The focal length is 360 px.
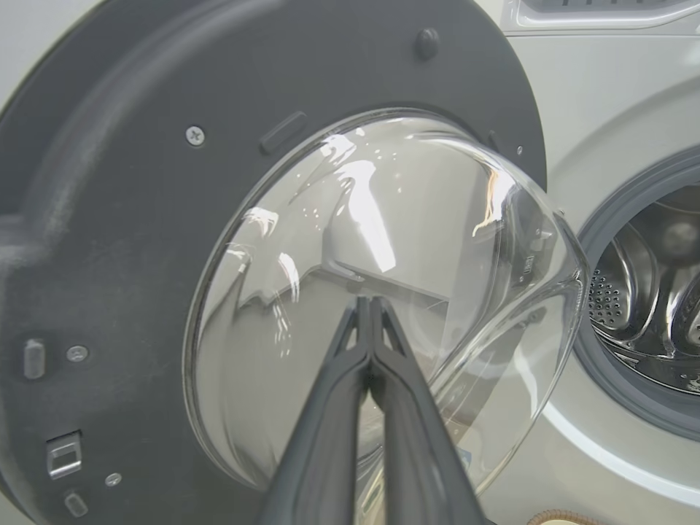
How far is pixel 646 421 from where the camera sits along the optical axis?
0.40 metres

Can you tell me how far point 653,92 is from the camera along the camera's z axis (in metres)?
0.30

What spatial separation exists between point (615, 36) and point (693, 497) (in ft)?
1.66

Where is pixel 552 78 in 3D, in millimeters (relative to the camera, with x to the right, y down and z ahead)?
(203, -185, 342)

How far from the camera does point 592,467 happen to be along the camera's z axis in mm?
435

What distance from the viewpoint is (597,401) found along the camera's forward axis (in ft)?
1.40

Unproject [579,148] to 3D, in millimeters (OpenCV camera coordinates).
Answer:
(233, -116, 350)

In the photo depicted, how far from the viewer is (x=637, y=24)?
29.1 cm

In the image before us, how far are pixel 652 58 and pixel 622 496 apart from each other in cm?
49.6

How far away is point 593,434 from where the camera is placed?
438mm

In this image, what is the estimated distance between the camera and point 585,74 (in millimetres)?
326

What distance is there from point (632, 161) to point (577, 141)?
0.185 feet

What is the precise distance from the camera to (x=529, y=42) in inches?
13.56

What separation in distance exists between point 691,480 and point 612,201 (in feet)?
1.12

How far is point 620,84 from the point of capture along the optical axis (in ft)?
1.03

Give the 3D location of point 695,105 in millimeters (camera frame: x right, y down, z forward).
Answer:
(310, -141, 292)
